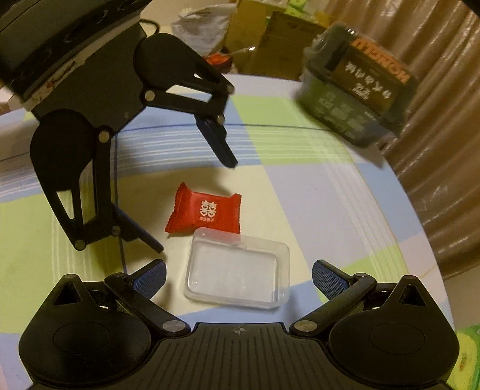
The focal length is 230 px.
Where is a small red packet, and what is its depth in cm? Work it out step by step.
Location: (195, 210)
Endpoints: (174, 207), (239, 210)
Apparent size = √((239 - 174)² + (210 - 207)²) = 65 px
True size ≈ 5.7 cm
Distance = focal length × true size / apparent size = 230 × 5.7 / 65 = 20.2 cm
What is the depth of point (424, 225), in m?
0.867
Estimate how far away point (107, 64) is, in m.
0.101
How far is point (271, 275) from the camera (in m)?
0.182
